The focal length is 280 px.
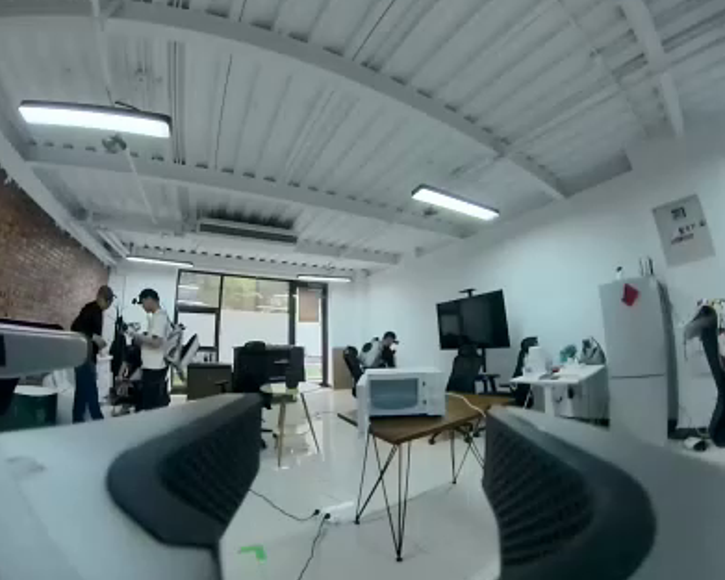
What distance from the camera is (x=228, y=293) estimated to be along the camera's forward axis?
16.782 feet

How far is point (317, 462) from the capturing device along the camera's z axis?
2.56 metres

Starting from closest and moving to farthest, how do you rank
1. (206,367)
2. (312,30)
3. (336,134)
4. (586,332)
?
(312,30)
(336,134)
(586,332)
(206,367)

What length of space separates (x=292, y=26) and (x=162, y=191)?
8.758 feet

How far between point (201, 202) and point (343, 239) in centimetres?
239.7

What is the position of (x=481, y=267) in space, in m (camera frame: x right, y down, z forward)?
(1.801, -0.316, 4.020)

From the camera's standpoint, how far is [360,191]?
3.22m

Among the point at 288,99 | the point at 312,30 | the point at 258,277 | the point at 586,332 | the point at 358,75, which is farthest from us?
the point at 258,277

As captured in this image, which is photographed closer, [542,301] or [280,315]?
[542,301]

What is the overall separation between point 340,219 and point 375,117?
6.829 ft

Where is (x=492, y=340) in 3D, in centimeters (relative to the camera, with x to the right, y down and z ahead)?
(158.2, 64.0, 323.6)

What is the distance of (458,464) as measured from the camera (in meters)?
2.37

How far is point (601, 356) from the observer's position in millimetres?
2198

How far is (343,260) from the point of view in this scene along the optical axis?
5611 millimetres

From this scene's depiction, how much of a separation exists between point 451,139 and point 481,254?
220.6cm

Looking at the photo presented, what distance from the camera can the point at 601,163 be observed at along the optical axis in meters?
2.38

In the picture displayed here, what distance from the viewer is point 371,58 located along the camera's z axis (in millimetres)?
1448

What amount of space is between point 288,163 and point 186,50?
1427mm

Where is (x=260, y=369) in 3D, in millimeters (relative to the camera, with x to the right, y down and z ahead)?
(-1250, 994, 3330)

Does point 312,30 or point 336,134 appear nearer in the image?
point 312,30

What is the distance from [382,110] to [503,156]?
3.826 ft

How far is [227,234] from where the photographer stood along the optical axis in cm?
352.8
